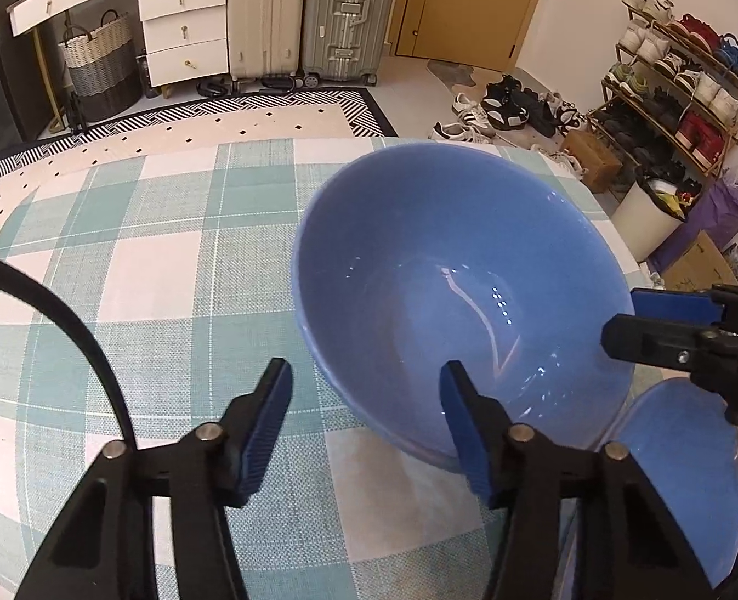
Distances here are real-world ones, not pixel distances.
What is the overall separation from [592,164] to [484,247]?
5.150 feet

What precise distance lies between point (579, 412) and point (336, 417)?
14.3 cm

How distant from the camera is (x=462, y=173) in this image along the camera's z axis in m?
0.209

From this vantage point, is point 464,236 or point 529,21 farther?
point 529,21

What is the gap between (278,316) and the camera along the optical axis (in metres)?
0.233

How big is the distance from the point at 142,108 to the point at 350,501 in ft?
6.318

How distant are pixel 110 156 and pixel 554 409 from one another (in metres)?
1.637

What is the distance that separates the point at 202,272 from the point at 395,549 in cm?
24.0

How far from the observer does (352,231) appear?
0.191 metres

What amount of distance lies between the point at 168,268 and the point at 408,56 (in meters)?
2.501

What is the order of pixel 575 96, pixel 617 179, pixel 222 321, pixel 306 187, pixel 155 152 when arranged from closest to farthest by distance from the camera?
pixel 222 321
pixel 306 187
pixel 155 152
pixel 617 179
pixel 575 96

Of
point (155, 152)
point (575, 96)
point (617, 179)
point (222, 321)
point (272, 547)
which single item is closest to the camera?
point (272, 547)

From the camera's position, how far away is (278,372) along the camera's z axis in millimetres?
105

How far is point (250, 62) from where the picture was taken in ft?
4.059

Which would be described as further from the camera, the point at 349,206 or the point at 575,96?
the point at 575,96

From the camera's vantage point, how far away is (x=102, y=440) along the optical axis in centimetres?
15.9

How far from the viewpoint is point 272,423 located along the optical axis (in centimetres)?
9.4

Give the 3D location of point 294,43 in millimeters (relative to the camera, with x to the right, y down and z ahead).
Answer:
(-358, -1218, 1224)

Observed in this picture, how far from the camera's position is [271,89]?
4.516 ft

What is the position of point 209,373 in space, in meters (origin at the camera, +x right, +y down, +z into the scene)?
(-0.106, 0.050, 0.202)

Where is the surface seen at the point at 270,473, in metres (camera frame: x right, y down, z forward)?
(-0.058, 0.105, 0.175)

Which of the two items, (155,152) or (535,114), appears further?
(535,114)

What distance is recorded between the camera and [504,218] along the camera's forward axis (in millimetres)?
218
